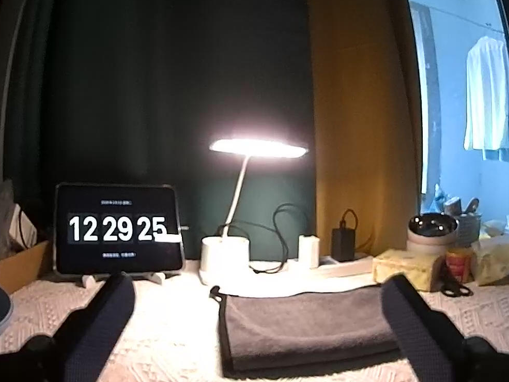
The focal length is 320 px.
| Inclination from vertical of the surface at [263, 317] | 85° |
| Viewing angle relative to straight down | 85° |
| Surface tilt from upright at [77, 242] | 28° |
